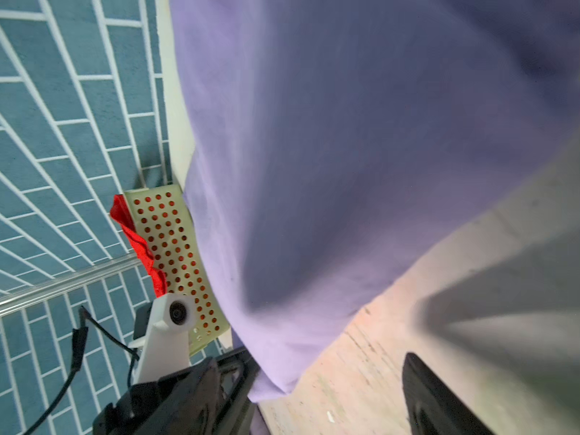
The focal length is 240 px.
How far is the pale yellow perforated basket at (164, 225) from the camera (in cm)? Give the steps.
True span ≈ 26.4 cm
Edge pixels: (150, 188), (208, 342)
Span in pixels = √((208 − 150)² + (342 − 188)²) = 165 px
Depth = focal length × true span ÷ span in pixels = 240 × 26.4 ÷ 165 = 38.4 cm
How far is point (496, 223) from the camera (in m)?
0.069
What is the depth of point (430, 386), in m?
0.075
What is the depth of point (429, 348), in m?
0.101
